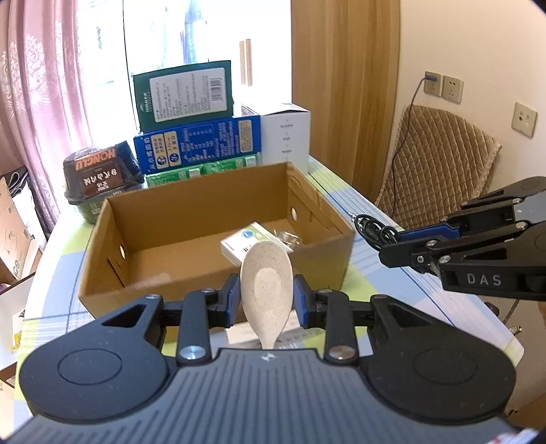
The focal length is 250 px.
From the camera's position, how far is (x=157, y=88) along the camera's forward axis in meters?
0.414

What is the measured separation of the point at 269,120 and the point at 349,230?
14.14 inches

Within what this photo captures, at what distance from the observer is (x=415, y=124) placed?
0.776 m

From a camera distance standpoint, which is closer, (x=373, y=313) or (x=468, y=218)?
(x=373, y=313)

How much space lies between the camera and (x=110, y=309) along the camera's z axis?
0.228 m

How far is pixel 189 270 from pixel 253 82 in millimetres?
861

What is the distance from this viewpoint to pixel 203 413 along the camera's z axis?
0.129ft

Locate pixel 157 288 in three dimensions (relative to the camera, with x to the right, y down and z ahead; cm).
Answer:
(-11.1, 7.1, 23.2)

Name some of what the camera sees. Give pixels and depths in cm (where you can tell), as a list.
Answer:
- white packet (245,239)
- beige speckled spoon (266,283): 15.6 cm
- dark food tub (98,174): 45.4 cm
- cable (371,229)
- open cardboard box (112,239): 34.7 cm
- padded chair (440,164): 71.5 cm

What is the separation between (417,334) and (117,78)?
1756mm

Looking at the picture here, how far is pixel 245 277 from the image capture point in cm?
15.4

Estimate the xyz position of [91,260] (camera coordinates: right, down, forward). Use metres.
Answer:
(-0.219, 0.054, 0.257)

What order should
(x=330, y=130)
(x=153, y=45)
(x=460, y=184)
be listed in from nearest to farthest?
(x=460, y=184)
(x=330, y=130)
(x=153, y=45)

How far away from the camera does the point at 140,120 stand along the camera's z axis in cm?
43.7

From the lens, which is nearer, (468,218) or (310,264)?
(468,218)

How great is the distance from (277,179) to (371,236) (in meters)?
0.290

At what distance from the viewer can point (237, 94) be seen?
1.094 meters

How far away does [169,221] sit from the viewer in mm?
429
